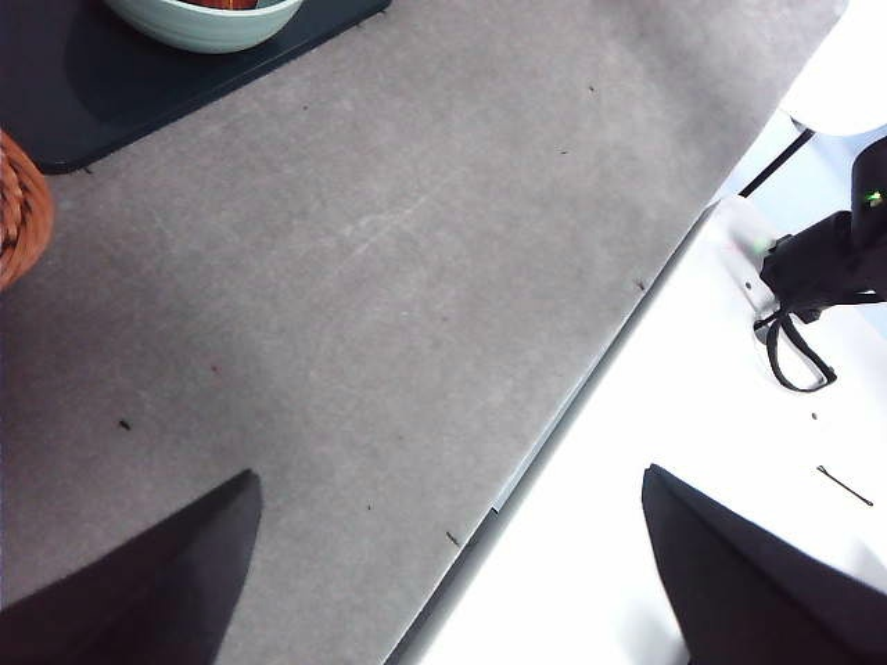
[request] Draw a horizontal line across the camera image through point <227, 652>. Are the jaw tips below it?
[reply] no
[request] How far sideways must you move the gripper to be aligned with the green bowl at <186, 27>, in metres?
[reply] 0.125 left
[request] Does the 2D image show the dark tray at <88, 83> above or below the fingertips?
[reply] above
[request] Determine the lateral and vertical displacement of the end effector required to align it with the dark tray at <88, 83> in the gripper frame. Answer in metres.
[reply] 0.178 left, 0.077 up
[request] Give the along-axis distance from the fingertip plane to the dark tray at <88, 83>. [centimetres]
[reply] 22.4
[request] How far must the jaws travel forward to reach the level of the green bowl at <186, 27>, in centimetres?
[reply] 21.8
